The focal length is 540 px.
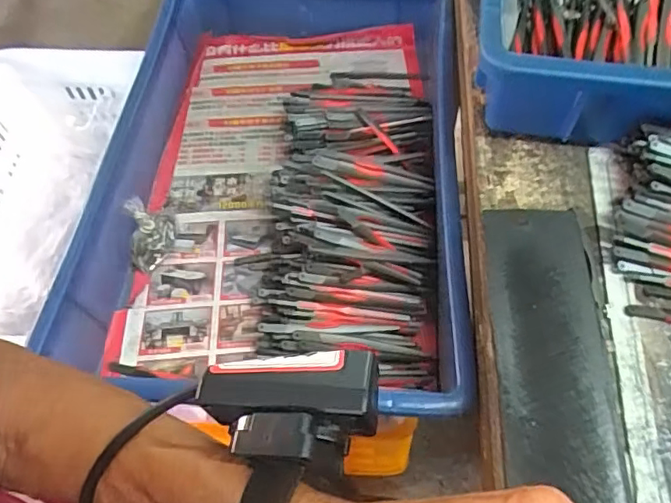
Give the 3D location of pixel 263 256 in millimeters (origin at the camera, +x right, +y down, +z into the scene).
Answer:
(-60, 4, 463)

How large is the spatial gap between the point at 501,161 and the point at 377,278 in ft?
0.41

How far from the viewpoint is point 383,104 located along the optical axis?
50.0 cm

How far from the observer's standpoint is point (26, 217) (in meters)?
0.62

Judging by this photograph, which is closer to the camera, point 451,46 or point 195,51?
point 451,46

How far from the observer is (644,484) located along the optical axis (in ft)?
0.87

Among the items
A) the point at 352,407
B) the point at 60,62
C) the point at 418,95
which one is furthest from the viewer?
the point at 60,62

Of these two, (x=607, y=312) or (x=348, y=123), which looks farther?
(x=348, y=123)

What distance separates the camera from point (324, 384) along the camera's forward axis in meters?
0.22

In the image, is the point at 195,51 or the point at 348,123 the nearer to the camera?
the point at 348,123

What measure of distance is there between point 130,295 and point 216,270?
0.228 feet

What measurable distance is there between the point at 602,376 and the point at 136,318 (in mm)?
338

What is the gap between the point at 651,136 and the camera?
1.064ft

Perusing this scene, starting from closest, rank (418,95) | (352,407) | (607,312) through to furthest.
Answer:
(352,407)
(607,312)
(418,95)

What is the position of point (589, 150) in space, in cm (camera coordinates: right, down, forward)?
(17.9, -7.1, 36.8)

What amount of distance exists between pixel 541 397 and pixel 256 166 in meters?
0.33

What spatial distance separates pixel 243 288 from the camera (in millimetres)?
452

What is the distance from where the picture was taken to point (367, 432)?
8.91 inches

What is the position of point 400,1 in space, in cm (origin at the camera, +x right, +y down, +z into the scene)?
(6.5, -25.1, 52.9)

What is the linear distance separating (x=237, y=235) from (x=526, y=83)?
0.886ft

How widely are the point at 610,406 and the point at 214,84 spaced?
455 millimetres

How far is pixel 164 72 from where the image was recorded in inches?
19.72

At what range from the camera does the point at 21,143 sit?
609mm
